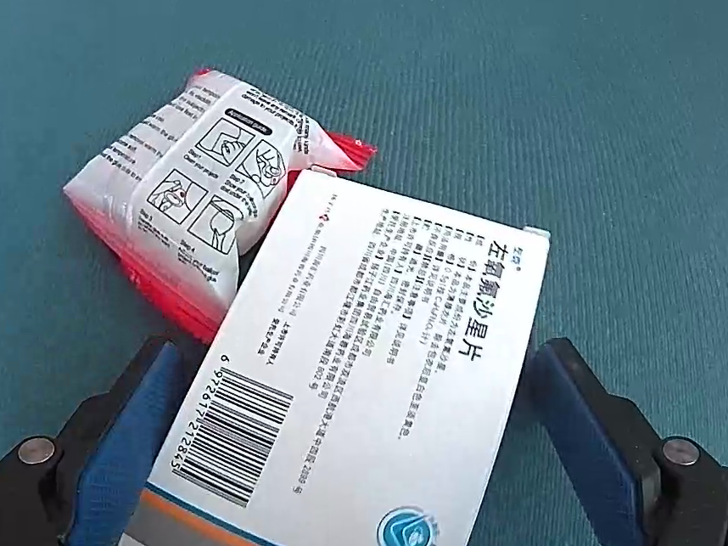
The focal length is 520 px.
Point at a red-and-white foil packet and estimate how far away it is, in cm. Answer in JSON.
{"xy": [187, 190], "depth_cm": 11.8}
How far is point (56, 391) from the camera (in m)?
0.115
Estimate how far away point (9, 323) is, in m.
0.125
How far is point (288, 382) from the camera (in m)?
0.095
